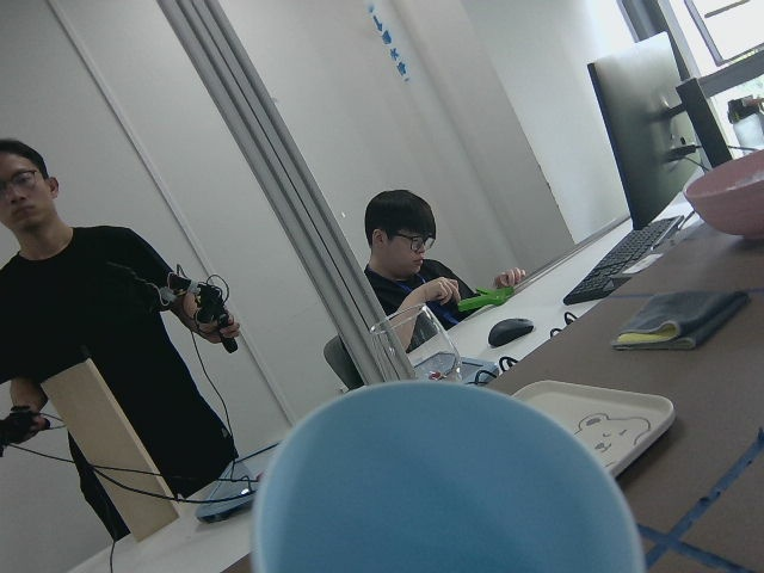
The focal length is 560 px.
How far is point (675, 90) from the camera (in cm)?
128.0
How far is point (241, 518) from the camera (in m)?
1.014
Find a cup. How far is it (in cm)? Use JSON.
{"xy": [410, 337], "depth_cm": 53.6}
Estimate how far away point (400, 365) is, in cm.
54.1
